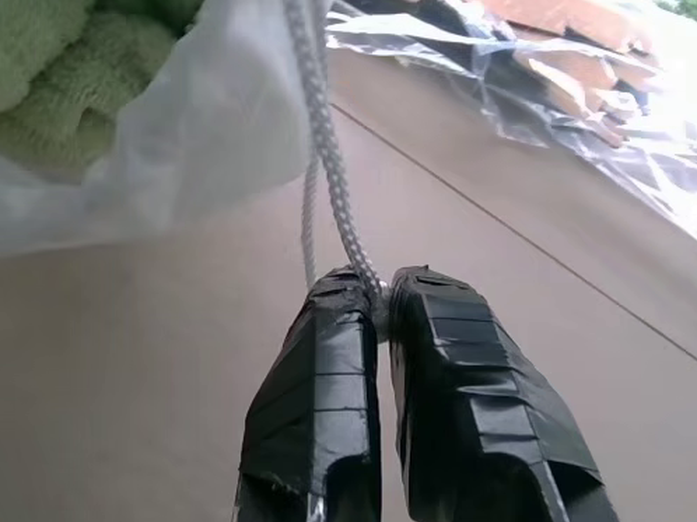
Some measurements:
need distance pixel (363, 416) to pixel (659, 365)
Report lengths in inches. Estimated: 12.2 inches.
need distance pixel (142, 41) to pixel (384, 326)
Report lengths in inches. Estimated: 3.2 inches.
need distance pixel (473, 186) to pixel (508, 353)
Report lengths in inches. Estimated: 11.1 inches.
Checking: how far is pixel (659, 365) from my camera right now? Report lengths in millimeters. 318 millimeters or so.
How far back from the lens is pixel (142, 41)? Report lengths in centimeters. 11.7 centimeters or so.
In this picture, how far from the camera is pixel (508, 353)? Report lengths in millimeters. Roughly 70 millimeters.
